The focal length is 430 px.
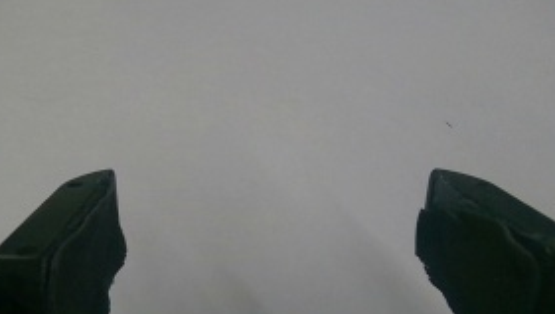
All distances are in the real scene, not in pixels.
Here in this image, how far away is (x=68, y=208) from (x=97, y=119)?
107 mm

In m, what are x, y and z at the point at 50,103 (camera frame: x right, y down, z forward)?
(-0.095, -0.022, 0.171)

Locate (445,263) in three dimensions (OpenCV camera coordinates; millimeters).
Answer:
(34, 22, 90)

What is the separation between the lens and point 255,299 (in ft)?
0.451

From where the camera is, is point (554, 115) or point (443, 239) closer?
point (443, 239)

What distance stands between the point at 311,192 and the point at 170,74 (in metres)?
0.087

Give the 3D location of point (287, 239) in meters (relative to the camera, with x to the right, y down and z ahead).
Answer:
(0.003, 0.030, 0.154)

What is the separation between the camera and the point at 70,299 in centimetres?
6.6

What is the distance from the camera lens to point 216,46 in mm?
220

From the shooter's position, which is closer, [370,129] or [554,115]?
[370,129]

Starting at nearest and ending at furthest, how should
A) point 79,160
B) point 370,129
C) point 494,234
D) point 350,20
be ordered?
point 494,234 → point 79,160 → point 370,129 → point 350,20

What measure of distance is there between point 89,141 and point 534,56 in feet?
0.849

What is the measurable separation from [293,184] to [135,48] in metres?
0.105

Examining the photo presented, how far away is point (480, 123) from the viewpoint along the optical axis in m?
0.222

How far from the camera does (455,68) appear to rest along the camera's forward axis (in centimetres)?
25.0

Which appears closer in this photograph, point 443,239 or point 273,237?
point 443,239

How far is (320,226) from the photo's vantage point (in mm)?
161

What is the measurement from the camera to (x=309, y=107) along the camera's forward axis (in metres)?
0.203

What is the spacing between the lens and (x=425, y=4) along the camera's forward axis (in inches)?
11.54

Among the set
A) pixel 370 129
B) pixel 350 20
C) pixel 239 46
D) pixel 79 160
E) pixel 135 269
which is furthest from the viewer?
pixel 350 20

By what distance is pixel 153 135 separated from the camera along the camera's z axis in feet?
0.566

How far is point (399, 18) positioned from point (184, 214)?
195 mm

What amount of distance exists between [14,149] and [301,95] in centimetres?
12.6
